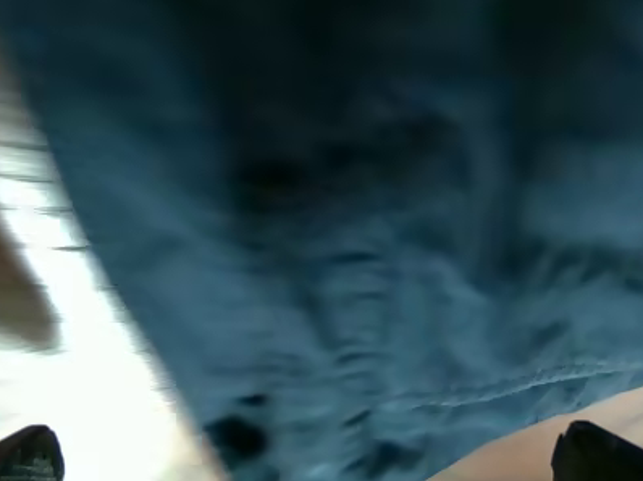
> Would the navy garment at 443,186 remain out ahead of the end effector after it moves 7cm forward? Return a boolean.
false
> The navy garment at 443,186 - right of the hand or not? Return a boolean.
true
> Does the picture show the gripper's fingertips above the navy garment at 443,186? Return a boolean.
false
